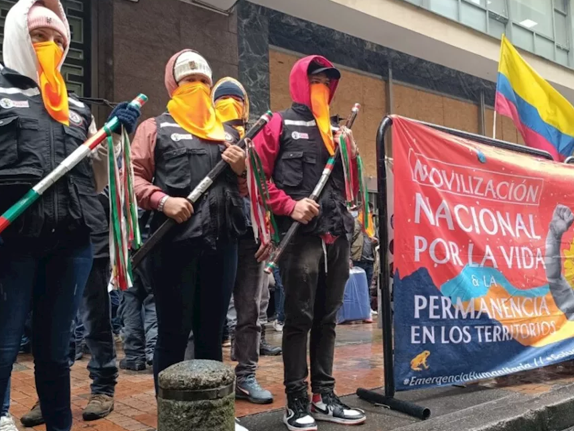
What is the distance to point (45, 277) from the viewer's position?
2.70 meters

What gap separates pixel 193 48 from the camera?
8.83 meters

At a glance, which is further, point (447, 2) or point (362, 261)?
point (447, 2)

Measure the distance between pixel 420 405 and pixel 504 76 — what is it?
363 centimetres

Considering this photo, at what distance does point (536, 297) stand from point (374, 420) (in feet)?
6.03

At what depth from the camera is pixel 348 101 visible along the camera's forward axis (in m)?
11.9

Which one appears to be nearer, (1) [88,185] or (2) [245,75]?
(1) [88,185]

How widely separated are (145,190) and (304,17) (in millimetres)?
8464

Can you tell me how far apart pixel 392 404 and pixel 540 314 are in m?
1.58

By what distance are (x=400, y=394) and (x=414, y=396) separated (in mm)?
95

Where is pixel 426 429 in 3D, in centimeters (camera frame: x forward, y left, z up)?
(328, -75, -115)

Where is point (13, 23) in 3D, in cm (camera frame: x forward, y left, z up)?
(270, 116, 82)

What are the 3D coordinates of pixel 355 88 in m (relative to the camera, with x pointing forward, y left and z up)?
(12.04, -1.34, 2.50)

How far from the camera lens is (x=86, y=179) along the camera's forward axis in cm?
278

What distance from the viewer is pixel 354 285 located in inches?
349

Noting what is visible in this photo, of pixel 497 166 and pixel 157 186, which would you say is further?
pixel 497 166

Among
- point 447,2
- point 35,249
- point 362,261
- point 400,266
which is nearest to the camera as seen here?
point 35,249

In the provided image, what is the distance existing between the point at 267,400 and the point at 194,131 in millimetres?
1800

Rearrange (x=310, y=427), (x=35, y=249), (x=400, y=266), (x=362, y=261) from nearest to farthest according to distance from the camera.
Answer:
(x=35, y=249)
(x=310, y=427)
(x=400, y=266)
(x=362, y=261)

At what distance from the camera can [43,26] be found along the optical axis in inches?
109

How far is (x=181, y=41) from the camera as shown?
8.75 meters

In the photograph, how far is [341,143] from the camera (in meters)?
3.67

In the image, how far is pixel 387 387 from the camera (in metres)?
3.84
